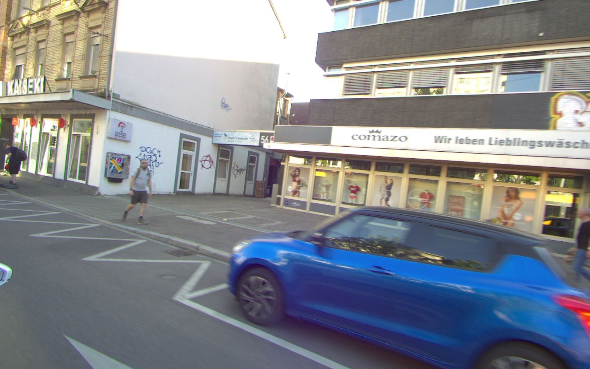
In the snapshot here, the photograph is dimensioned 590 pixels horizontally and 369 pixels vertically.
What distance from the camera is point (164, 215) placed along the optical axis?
1011 centimetres

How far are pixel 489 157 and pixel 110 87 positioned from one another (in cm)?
1500

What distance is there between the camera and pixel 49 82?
15753 mm

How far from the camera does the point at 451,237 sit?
2.70m

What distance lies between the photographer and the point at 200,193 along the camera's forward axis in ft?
58.7

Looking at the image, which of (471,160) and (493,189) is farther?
(493,189)

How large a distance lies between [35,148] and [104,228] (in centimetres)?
1289

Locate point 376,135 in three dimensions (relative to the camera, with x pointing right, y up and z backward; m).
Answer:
(3.18, 2.20, -12.01)

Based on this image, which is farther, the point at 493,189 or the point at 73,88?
the point at 73,88

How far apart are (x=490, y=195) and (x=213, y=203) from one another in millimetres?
11812

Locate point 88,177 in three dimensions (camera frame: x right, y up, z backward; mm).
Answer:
(-9080, 648, -13259)

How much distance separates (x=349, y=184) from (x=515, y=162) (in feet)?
21.6

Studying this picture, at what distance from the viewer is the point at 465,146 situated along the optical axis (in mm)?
10502

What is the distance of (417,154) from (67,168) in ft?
51.2

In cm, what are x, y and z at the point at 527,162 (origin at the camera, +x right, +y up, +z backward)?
(721, 90, -946)

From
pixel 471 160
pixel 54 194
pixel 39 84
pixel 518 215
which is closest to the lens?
pixel 471 160

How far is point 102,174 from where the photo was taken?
13.1 m

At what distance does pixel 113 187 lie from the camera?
13537 millimetres

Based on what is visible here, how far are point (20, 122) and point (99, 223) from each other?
565 inches

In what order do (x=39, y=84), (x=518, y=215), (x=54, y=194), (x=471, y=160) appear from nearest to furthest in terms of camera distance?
(x=471, y=160) < (x=518, y=215) < (x=54, y=194) < (x=39, y=84)

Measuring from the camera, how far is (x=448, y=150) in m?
10.7

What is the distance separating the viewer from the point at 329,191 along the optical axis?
1492cm
